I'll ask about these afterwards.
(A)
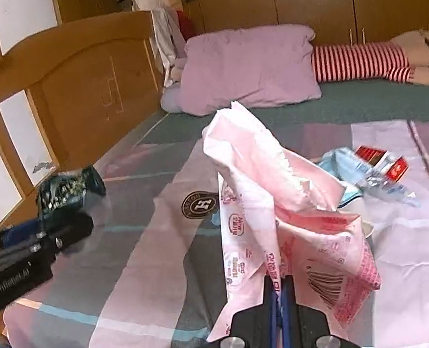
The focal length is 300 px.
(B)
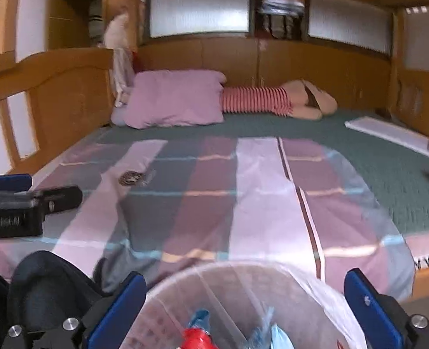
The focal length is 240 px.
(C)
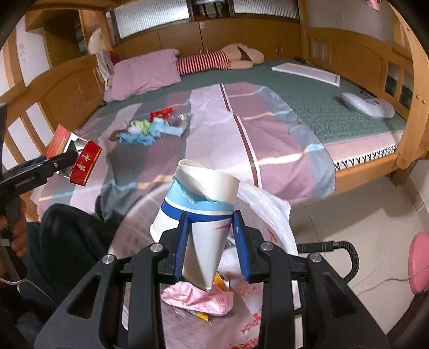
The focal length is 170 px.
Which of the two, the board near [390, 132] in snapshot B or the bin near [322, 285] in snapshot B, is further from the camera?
The board
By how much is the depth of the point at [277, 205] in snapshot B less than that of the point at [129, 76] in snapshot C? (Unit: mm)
400 millimeters
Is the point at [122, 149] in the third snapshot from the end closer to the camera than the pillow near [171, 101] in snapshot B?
Yes
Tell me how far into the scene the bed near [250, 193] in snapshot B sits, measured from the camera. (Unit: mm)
~545 millimeters
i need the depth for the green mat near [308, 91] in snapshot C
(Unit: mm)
~636 millimeters
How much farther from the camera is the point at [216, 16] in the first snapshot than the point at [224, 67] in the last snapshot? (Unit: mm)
408 millimeters
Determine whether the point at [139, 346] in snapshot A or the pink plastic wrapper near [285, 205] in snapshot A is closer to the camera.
The pink plastic wrapper near [285, 205] in snapshot A
